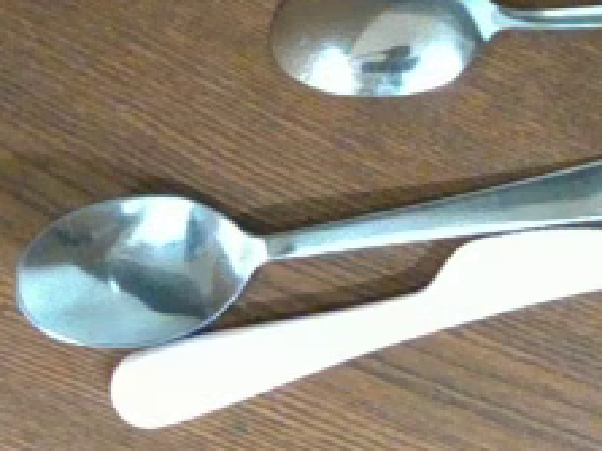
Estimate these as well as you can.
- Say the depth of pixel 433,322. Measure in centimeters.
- Its depth is about 26.1 centimeters.
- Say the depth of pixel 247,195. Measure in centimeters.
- Its depth is about 26.5 centimeters.
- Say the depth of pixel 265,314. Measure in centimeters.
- Its depth is about 26.1 centimeters.
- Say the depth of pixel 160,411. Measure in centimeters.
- Its depth is about 25.5 centimeters.
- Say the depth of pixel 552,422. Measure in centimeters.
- Its depth is about 26.3 centimeters.
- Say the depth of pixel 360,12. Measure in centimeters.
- Its depth is about 26.4 centimeters.
